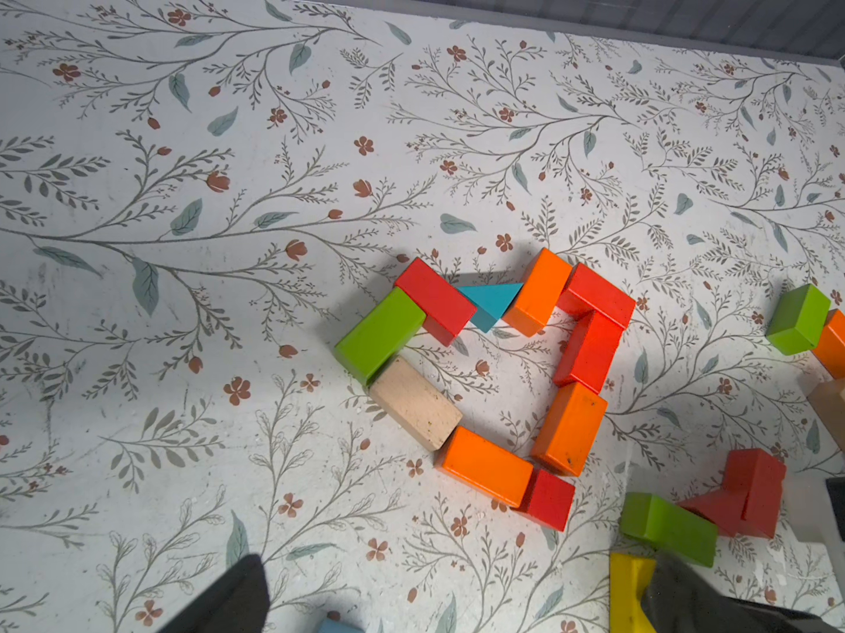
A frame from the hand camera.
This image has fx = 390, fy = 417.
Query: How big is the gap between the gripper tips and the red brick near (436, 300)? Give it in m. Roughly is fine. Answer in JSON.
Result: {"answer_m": 0.21}
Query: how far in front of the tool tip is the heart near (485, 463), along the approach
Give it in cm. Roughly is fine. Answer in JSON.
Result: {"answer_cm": 14}
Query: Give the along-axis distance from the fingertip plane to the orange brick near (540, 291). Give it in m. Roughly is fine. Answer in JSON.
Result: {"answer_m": 0.23}
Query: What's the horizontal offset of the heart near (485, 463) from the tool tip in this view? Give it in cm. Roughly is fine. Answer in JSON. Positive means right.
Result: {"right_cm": 2}
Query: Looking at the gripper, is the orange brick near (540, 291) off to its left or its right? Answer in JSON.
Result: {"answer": "right"}
